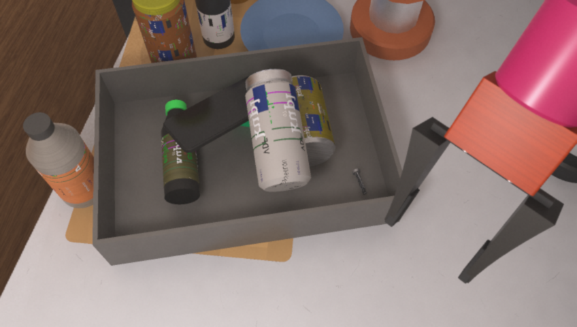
I'm checking: the bottle at pixel (178, 165) further than 30 cm from the camera? (Y/N)
Y

What's the z-distance of the bolt at pixel (359, 180) from the camera?
73.1 cm

Between the jar at pixel (276, 131) and the plate at pixel (290, 24), which is at greater depth?
the plate

Find the real distance, not the image one, between the plate at pixel (290, 24) and the bottle at pixel (178, 165).
32.9 cm

Depth to pixel (86, 301), please.
66.1 cm

Distance of pixel (86, 101) from camera < 100 cm? (Y/N)
N

